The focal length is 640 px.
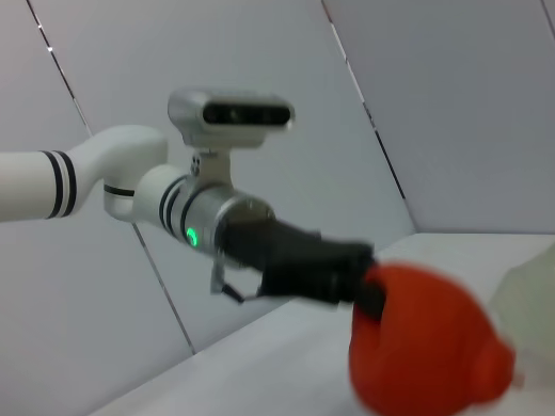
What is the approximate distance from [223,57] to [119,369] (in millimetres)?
457

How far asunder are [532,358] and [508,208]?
1.091 ft

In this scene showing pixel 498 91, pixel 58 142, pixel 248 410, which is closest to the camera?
pixel 248 410

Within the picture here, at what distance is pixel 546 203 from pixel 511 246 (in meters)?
0.069

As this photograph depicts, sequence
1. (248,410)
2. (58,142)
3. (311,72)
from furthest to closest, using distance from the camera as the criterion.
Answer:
(311,72) > (58,142) > (248,410)

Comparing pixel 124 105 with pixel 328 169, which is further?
pixel 328 169

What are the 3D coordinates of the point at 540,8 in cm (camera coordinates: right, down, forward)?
(26.1, -19.9, 64.2)

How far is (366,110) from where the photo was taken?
3.282 feet

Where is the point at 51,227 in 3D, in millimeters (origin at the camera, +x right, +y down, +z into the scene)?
(-295, 26, 852)

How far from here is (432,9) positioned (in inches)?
30.48

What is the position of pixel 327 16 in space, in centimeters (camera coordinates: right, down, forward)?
(7.5, -29.0, 97.3)

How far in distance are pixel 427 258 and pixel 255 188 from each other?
0.865ft

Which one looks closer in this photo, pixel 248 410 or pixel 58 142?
pixel 248 410

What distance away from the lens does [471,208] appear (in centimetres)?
88.2

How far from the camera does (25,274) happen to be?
83.9 cm

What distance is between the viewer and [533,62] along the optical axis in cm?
67.9

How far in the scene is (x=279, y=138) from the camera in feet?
3.132

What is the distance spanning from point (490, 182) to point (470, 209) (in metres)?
0.071

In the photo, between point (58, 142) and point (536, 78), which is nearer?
point (536, 78)

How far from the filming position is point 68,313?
0.861 metres

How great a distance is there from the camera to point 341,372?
64.8 cm

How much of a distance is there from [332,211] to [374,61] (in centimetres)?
23.3

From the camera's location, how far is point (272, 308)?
3.168 ft
